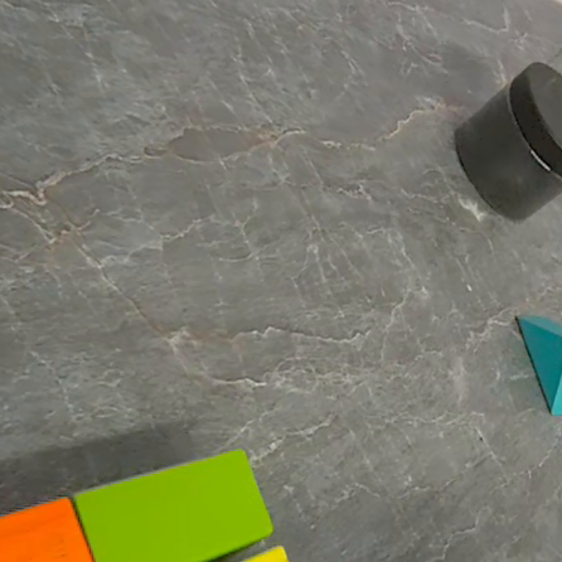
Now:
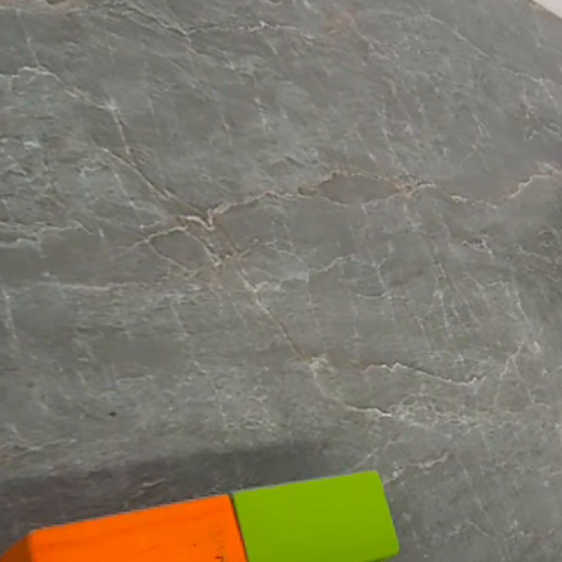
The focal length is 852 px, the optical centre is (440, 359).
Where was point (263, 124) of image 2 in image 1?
[98, 80]
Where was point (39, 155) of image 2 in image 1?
out of view
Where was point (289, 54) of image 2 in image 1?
[125, 0]
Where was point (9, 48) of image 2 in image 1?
out of view
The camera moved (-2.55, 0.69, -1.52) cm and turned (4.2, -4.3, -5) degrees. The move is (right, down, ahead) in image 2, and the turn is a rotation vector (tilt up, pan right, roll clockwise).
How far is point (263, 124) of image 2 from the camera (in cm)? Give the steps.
Match in image 1: (98, 80)
Lens distortion: small, but non-square pixels can throw off triangulation
Estimated depth ≈ 37.7 cm
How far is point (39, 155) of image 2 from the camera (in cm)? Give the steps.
Match in image 1: out of view, so can't triangulate
Estimated depth ≈ 29.3 cm
